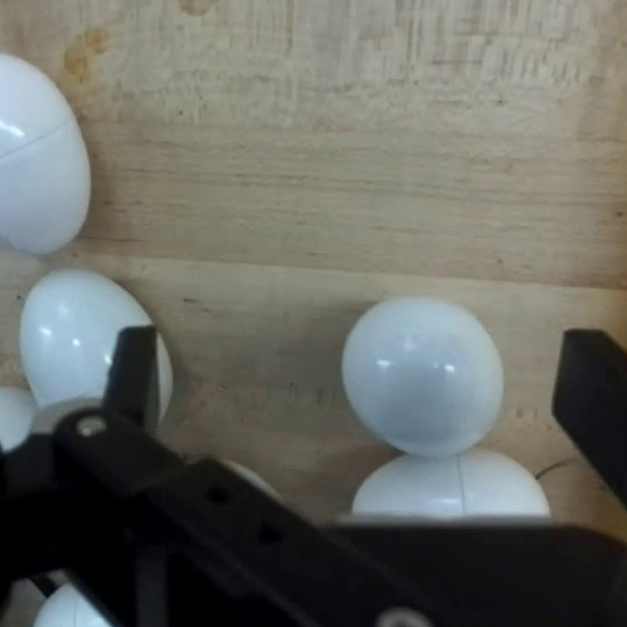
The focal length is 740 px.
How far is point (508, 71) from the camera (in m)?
0.21
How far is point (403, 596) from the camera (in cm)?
7.3
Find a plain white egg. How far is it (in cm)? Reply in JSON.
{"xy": [421, 357], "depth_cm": 20.9}
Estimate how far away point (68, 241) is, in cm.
23.5
